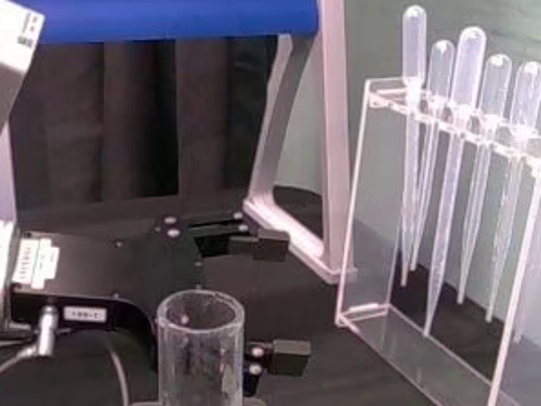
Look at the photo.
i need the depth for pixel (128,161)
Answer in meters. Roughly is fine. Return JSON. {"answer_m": 1.09}
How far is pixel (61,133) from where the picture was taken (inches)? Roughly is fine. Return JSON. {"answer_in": 44}
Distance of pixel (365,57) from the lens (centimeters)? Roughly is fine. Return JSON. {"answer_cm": 126}
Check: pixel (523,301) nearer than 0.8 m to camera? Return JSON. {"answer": true}
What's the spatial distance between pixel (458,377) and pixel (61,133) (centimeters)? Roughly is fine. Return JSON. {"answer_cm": 79}
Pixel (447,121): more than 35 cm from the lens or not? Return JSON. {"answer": true}
